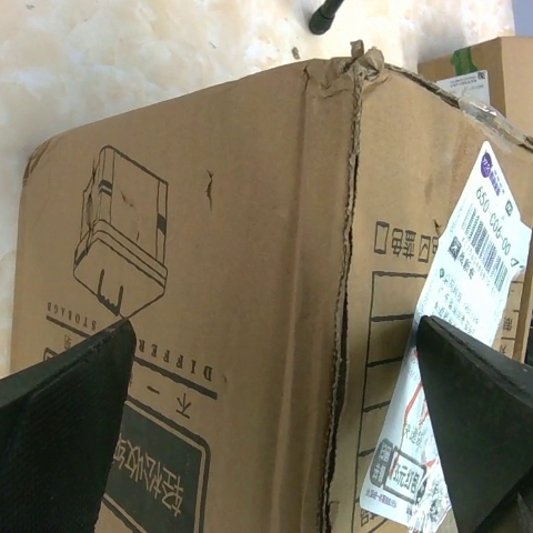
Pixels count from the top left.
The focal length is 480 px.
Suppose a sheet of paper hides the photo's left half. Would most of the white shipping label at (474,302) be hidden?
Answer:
no
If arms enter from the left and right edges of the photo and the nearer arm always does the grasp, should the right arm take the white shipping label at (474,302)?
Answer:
yes
